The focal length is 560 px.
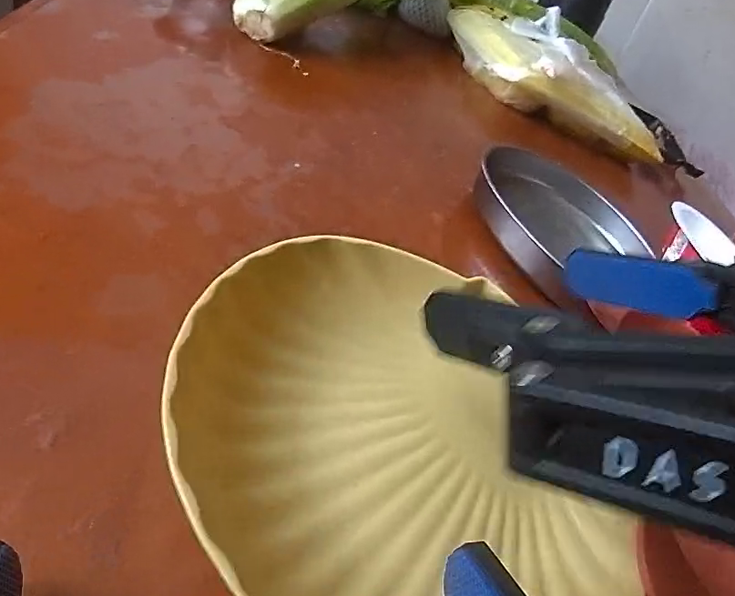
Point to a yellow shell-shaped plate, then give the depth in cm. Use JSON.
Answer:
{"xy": [340, 433], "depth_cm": 15.7}

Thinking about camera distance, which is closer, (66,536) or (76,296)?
(66,536)

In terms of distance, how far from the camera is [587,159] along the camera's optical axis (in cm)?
47.4

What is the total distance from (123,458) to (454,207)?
0.21m

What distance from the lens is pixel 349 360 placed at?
6.92 inches

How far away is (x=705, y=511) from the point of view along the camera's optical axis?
7.4cm

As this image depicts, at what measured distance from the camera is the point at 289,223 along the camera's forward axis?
0.23 metres

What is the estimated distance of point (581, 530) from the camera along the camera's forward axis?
0.526 ft

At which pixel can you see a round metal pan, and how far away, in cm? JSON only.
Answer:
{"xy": [558, 215], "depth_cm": 34.0}

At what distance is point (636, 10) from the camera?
1127 millimetres

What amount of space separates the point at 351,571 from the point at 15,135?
22.2 centimetres

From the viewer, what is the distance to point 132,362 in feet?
0.50

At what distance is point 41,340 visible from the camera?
0.471 ft

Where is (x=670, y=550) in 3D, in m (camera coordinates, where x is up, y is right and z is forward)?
(-0.070, 0.098, 0.143)

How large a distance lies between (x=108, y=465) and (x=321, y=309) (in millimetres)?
80

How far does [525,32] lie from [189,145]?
1.324 ft

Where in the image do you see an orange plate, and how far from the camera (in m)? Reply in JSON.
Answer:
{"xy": [695, 588], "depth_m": 0.137}

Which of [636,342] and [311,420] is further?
[311,420]

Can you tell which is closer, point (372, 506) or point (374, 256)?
point (372, 506)

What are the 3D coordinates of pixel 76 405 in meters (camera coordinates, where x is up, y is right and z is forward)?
(-0.028, -0.077, 0.135)
